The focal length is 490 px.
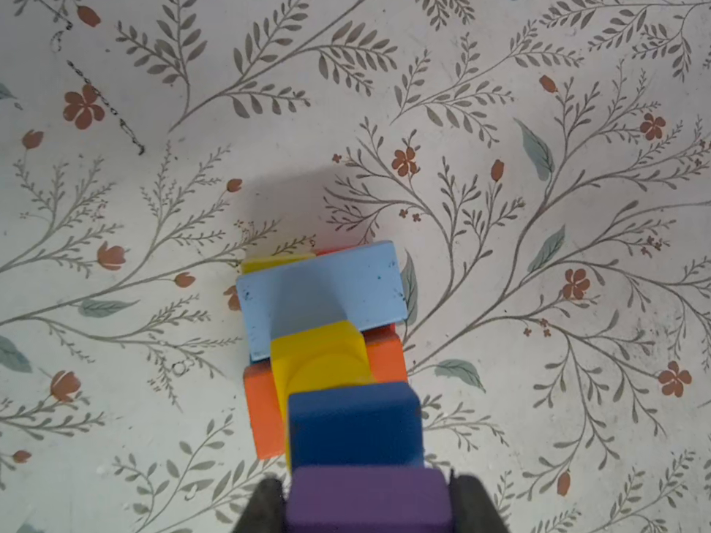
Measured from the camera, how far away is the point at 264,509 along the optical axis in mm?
87

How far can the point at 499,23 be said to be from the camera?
23.6 cm

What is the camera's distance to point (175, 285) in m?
0.220

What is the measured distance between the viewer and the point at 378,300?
188 mm

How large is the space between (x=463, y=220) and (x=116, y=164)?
0.158m

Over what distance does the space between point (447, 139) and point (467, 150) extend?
0.037ft

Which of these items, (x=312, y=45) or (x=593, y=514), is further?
(x=593, y=514)

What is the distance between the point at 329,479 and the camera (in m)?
0.091

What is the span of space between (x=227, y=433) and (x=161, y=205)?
9.9 cm

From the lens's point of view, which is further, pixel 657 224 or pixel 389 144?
pixel 657 224

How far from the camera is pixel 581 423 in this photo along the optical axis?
255mm

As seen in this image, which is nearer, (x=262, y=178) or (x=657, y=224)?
(x=262, y=178)

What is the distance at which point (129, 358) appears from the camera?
219mm

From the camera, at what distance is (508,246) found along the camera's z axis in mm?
243

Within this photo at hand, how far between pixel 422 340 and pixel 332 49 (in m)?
0.136

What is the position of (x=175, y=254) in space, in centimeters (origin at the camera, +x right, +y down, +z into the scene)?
(-7.9, -0.6, 22.0)

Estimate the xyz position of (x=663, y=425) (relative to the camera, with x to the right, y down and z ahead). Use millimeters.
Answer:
(164, 79, 262)

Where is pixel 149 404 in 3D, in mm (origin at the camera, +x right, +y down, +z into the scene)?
(-88, 55, 222)

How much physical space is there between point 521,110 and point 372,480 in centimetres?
20.2

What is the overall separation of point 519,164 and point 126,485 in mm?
226

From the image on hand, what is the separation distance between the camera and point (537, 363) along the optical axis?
249mm
